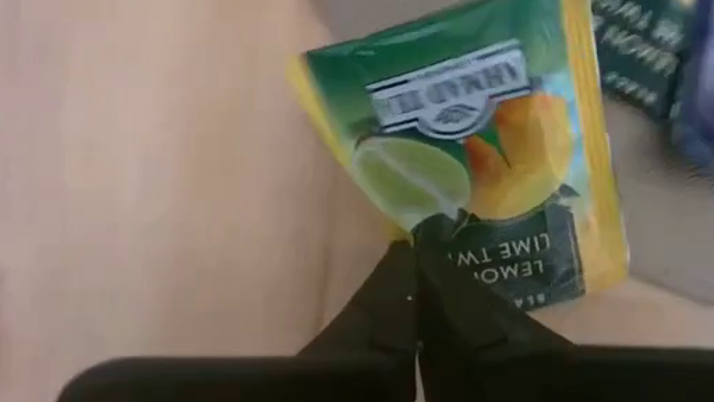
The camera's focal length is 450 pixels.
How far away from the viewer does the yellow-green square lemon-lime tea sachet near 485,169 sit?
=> about 3.9 inches
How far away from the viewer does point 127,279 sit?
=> about 4.4 inches
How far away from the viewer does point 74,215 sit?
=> about 4.4 inches
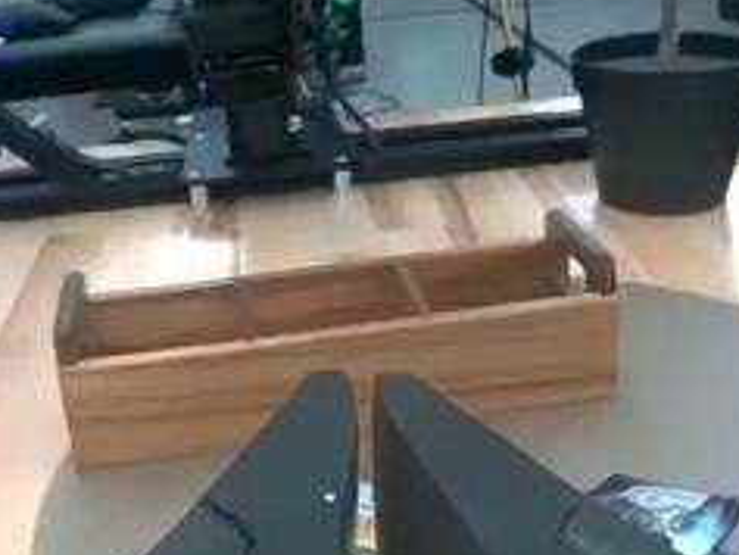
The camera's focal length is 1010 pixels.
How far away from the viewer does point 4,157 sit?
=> about 32.6 inches
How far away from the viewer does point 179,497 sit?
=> about 16.2 inches
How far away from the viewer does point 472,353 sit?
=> about 17.5 inches
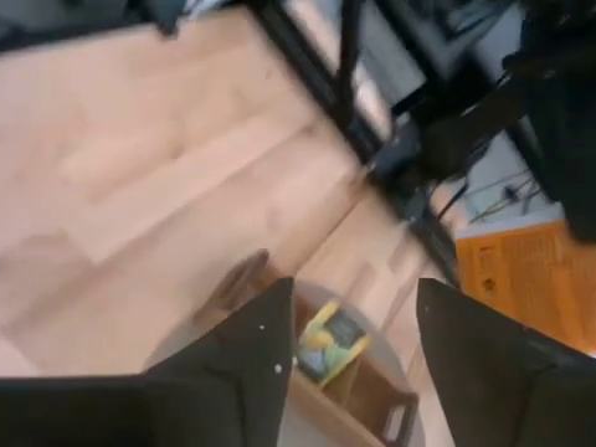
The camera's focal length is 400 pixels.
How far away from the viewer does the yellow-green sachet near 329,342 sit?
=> about 16.3 inches
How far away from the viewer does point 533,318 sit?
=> about 6.5 inches
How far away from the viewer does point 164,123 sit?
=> about 17.6 inches
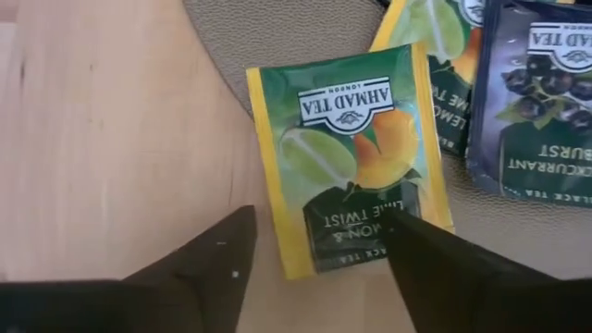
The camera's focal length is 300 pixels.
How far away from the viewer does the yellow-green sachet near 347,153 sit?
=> about 3.9 inches
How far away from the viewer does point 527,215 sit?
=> about 4.4 inches
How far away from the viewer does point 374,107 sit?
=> about 4.0 inches
